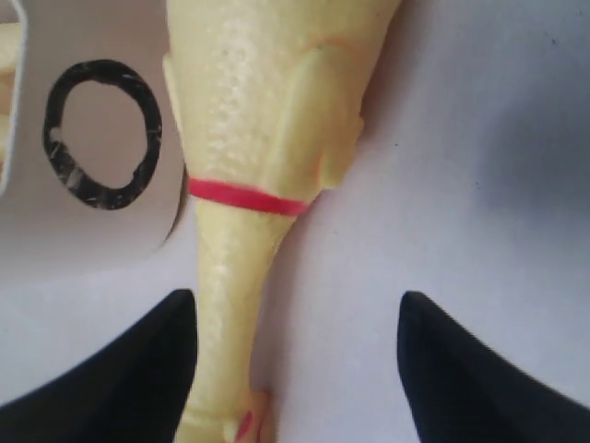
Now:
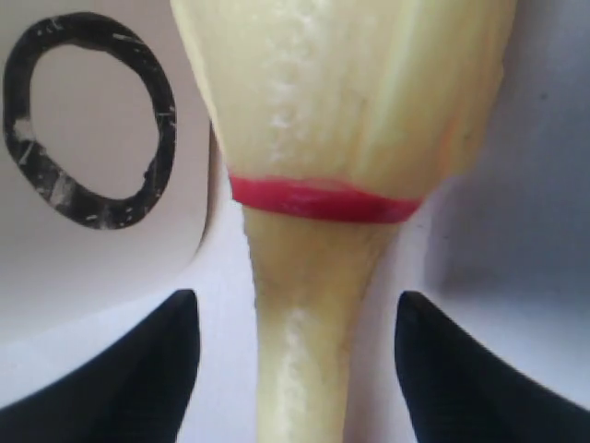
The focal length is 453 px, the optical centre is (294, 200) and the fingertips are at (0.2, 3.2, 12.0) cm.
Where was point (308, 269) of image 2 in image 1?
[229, 240]
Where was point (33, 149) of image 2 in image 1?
[60, 148]
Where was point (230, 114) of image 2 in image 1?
[187, 136]
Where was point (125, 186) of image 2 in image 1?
[119, 180]
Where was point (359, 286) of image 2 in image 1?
[264, 255]
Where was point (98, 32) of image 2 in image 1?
[112, 73]
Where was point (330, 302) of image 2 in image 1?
[242, 263]
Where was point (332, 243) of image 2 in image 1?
[245, 223]
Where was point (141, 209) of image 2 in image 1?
[128, 198]
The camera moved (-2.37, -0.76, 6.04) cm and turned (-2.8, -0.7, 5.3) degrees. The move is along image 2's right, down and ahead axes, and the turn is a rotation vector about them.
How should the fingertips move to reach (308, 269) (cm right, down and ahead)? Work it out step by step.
In image 1: (229, 240)
Lens distortion: small
Corrected for the turn = (229, 240) rotated by (2.8, 0.7, -5.3) degrees = (238, 223)
Shift in x = 238 - 308 = -70 px
Pixels from centre = 238 - 294 = -56 px
Depth = (focal length * move right - pixels from centre * move ahead) / shift = (453 * (-2.37) - (-56) * 6.04) / (-70) = (-1073.61 - (-338.24)) / (-70) = -735.37 / (-70) = 10.5 cm
Right of the camera = (x - centre x) * depth / focal length = (308 - 294) * 10.5 / 453 = 0.3 cm
Down from the camera = (y - centre y) * depth / focal length = (269 - 200) * 10.5 / 453 = 1.6 cm
Offset = (right, down, depth) - fingertips = (0.3, 1.6, 10.5) - (0.2, 3.2, 12.0) = (0.1, -1.6, -1.5) cm
Would the fingertips close on that exact spot? no
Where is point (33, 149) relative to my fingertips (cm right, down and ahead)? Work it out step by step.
In image 1: (60, 148)
Lens distortion: small
Corrected for the turn = (60, 148) rotated by (2.8, 0.7, -5.3) degrees = (61, 148)
Shift in x = 61 - 33 = 28 px
Pixels from centre = 61 - 294 = -233 px
Depth = (focal length * move right - pixels from centre * move ahead) / shift = (453 * (-2.37) - (-233) * 6.04) / 28 = (-1073.61 - (-1407.32)) / 28 = 333.71 / 28 = 11.9 cm
Right of the camera = (x - centre x) * depth / focal length = (33 - 294) * 11.9 / 453 = -6.9 cm
Down from the camera = (y - centre y) * depth / focal length = (149 - 200) * 11.9 / 453 = -1.3 cm
Offset = (right, down, depth) - fingertips = (-6.9, -1.3, 11.9) - (0.2, 3.2, 12.0) = (-7.1, -4.5, -0.1) cm
Would the fingertips close on that exact spot? no
